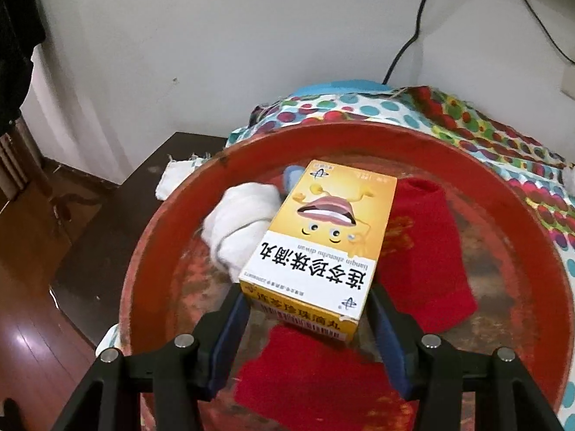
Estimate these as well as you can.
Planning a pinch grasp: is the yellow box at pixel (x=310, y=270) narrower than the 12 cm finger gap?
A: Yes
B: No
A: Yes
